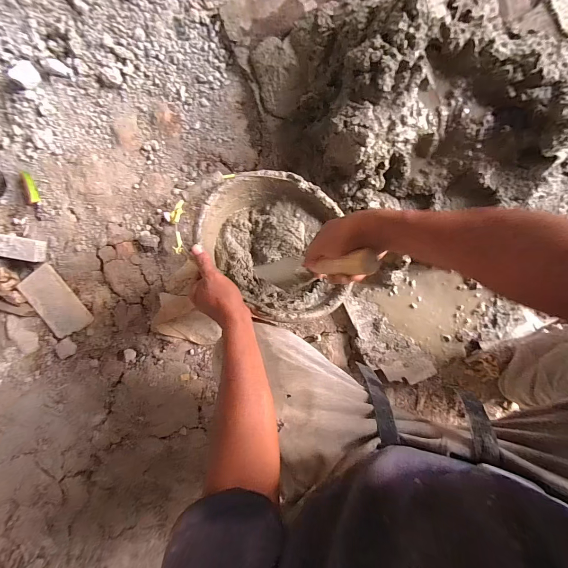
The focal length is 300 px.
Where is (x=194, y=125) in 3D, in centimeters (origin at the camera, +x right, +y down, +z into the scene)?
(-21.9, -38.9, 74.7)

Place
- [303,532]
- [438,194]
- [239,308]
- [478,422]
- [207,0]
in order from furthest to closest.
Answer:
1. [207,0]
2. [438,194]
3. [239,308]
4. [478,422]
5. [303,532]

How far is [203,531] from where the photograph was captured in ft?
0.952

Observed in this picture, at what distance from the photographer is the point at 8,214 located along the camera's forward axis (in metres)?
0.798

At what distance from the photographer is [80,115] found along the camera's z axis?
746mm

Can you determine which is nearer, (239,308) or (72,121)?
(239,308)

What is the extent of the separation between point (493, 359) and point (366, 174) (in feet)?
1.623

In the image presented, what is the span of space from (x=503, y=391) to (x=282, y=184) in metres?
0.641

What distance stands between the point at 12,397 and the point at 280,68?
1.012 m

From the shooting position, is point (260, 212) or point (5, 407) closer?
point (260, 212)

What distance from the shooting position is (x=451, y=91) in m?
0.540

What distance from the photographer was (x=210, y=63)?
0.716 meters

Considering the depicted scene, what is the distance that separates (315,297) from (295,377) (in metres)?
0.157

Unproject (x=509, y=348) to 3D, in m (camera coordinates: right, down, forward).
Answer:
(0.496, 0.141, 0.671)

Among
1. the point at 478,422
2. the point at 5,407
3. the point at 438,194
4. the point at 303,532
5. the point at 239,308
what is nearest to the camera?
the point at 303,532

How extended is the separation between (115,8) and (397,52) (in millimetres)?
655

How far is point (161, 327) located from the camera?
0.754 metres

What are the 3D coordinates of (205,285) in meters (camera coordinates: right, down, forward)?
(-0.119, 0.002, 0.459)

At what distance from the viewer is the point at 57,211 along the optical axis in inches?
30.22

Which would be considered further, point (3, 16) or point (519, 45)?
point (3, 16)

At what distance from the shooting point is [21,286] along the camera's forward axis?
0.776 meters

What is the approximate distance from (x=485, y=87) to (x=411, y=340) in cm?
49.3

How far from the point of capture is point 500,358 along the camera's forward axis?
67.0 cm
